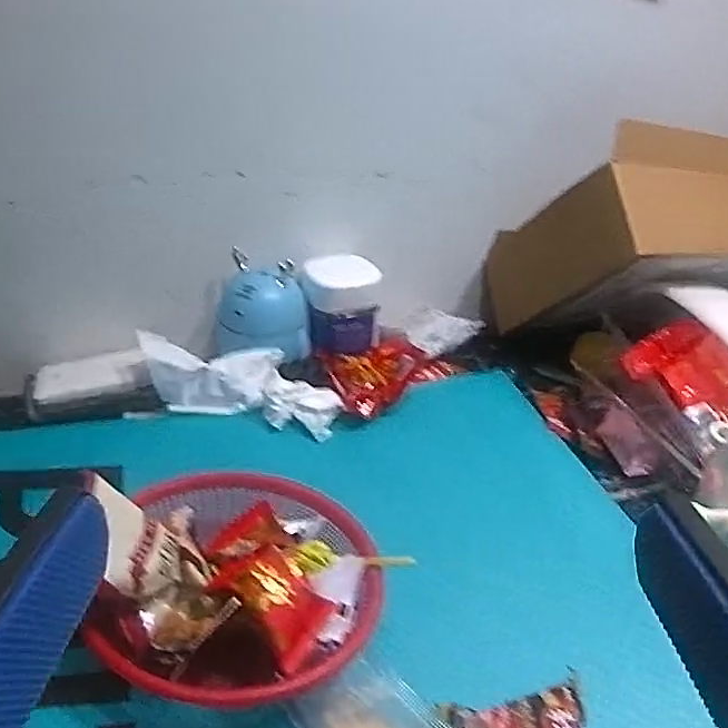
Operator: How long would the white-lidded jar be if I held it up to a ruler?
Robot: It's about 0.096 m long.
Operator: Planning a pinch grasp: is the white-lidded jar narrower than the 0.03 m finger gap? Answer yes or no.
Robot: no
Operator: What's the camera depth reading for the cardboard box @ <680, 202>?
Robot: 0.561 m from the camera.
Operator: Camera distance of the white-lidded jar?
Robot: 0.623 m from the camera.
